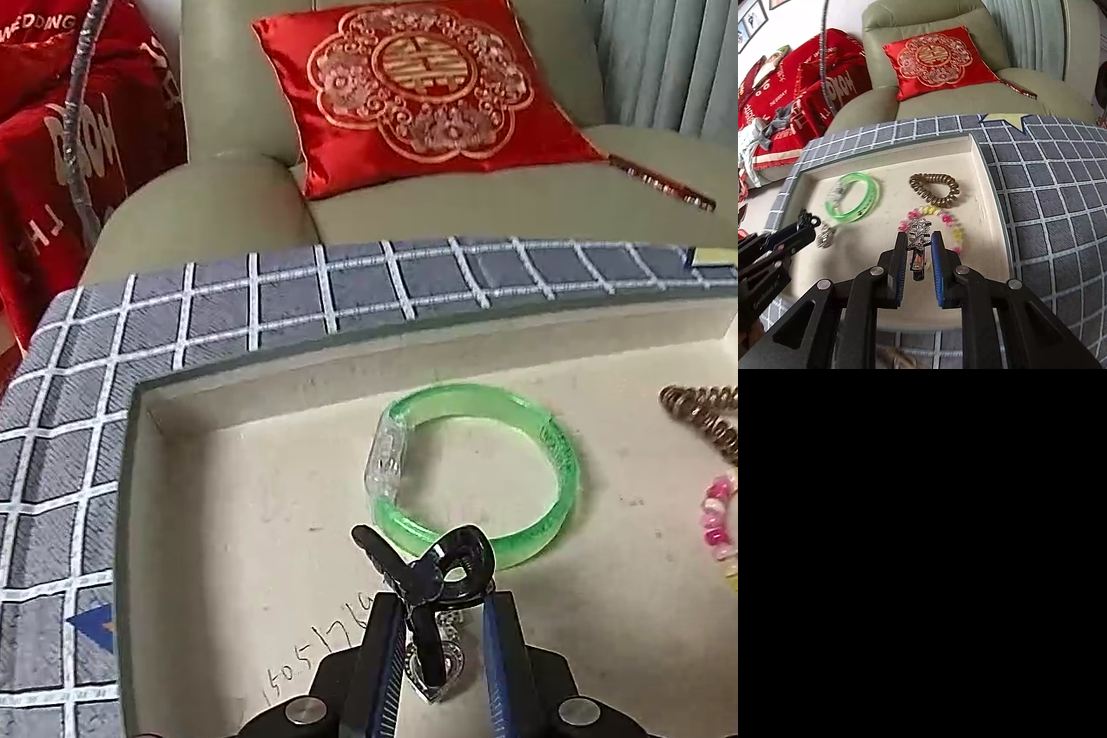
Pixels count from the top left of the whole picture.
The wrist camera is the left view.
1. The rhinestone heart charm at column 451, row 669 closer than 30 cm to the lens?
yes
